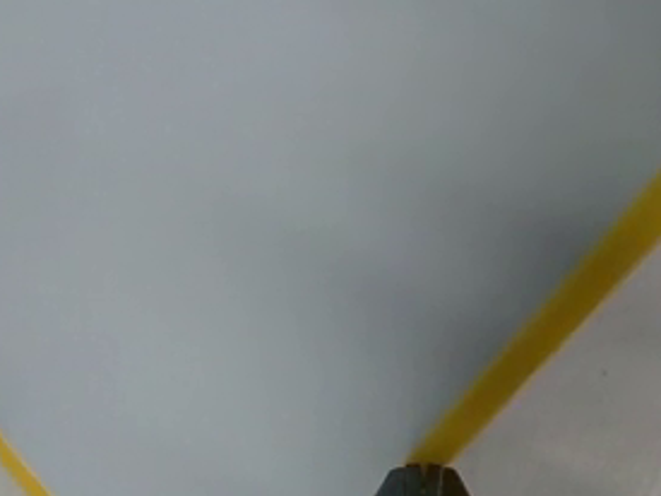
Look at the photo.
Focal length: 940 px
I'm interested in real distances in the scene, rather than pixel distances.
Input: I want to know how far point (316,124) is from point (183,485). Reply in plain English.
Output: About 9 centimeters apart.
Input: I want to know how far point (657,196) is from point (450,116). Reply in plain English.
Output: About 3 centimeters apart.
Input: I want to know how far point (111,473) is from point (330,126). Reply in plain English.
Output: About 11 centimeters apart.
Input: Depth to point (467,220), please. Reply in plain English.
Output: Approximately 15 centimeters.
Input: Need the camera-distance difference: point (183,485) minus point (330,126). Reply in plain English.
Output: Roughly 4 centimeters.
